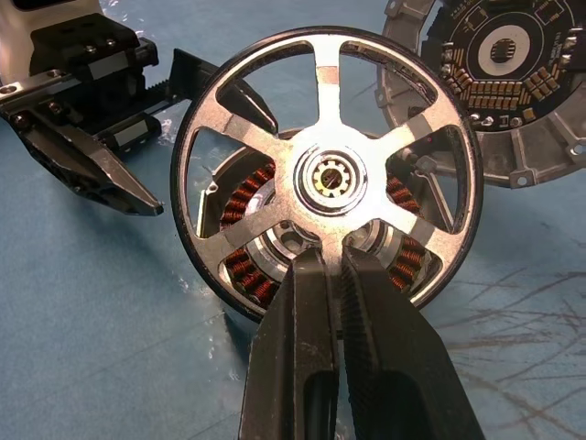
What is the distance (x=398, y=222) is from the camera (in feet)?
0.318

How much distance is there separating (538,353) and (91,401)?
17.1 centimetres

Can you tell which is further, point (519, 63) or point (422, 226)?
point (519, 63)

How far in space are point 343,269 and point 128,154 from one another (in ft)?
0.557

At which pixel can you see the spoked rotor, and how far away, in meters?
(328,180), 0.098 meters

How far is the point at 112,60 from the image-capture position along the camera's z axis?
0.169 meters

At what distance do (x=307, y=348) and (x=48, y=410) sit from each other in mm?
127

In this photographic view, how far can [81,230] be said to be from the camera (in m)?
0.181

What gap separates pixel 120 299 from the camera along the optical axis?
0.158 meters

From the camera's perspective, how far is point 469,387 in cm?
13.0

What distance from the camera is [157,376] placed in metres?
0.140

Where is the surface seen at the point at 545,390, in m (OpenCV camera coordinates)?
(0.092, 0.061, 0.128)

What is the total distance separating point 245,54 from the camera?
0.311ft

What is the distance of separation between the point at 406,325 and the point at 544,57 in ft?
0.368

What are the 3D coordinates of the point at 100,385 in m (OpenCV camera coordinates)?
(-0.073, 0.064, 0.138)

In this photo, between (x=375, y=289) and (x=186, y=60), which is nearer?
(x=375, y=289)

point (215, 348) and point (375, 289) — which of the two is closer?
point (375, 289)

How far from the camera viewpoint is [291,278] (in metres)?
0.082
